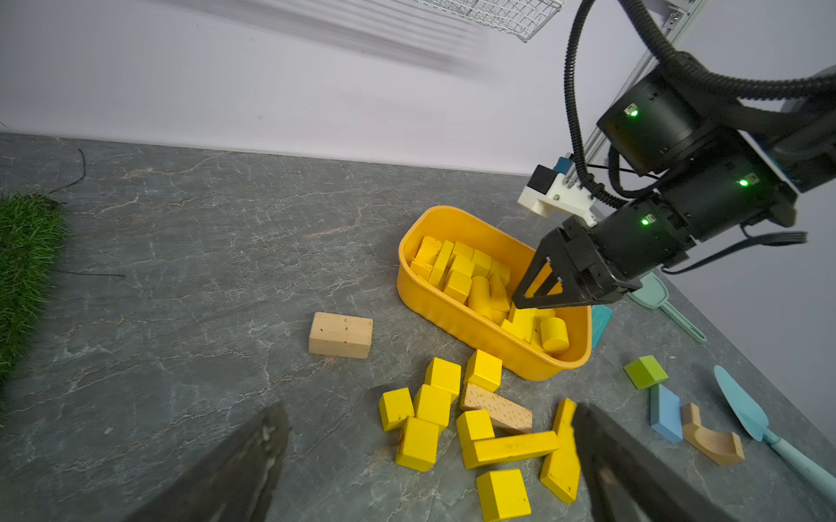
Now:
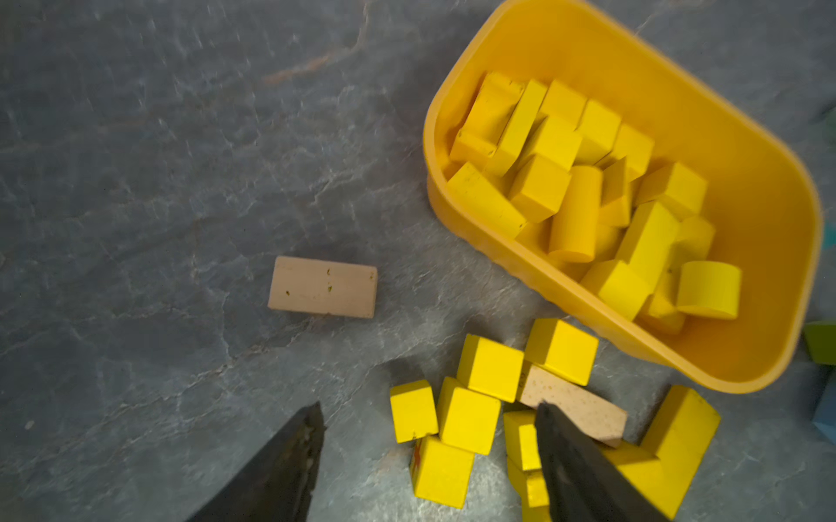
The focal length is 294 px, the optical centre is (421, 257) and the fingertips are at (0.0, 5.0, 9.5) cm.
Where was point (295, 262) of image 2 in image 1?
[326, 315]
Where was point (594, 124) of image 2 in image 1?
[479, 259]
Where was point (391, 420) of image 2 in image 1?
[380, 424]
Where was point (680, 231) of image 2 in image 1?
[536, 312]
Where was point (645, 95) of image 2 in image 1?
[499, 246]
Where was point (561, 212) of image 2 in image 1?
[470, 296]
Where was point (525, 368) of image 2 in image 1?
[465, 386]
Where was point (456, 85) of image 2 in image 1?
[411, 236]
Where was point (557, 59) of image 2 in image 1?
[457, 232]
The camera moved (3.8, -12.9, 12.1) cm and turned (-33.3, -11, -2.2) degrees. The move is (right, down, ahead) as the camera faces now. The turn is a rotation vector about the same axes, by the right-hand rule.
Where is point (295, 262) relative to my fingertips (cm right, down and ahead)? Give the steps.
In image 1: (326, 315)
Lens distortion: small
With the camera's turn undone = (326, 315) rotated by (33.3, 11, 2.2) degrees = (384, 135)
Shift in y = 135 - 262 = -127 px
Pixels from centre = 135 - 257 = -122 px
Depth = (focal length × move down - pixels from centre × move ahead) / shift = (294 × (-12.9) - (-122) × 12.1) / (-127) = (-3792.6 - (-1476.2)) / (-127) = -2316.4 / (-127) = 18.2 cm
Right of the camera = (x - centre x) × depth / focal length = (295 - 421) × 18.2 / 294 = -7.8 cm
Down from the camera = (y - centre y) × depth / focal length = (262 - 257) × 18.2 / 294 = 0.3 cm
Offset = (right, down, depth) - fingertips = (-7.8, 0.3, 18.2) - (0.0, 5.0, 9.5) = (-7.8, -4.7, 8.7) cm
If I closed now, would that point be between the fingertips? no
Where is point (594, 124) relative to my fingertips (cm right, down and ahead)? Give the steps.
In image 1: (479, 259)
Lens distortion: small, but non-square pixels can throw off triangulation
Depth ≈ 21.3 cm
Right of the camera ≈ 12.5 cm
Down from the camera ≈ -9.0 cm
Offset = (right, down, depth) - fingertips = (12.5, -9.0, 21.3) - (0.0, 5.0, 9.5) = (12.5, -14.0, 11.8) cm
If I closed now, would that point be between the fingertips? no
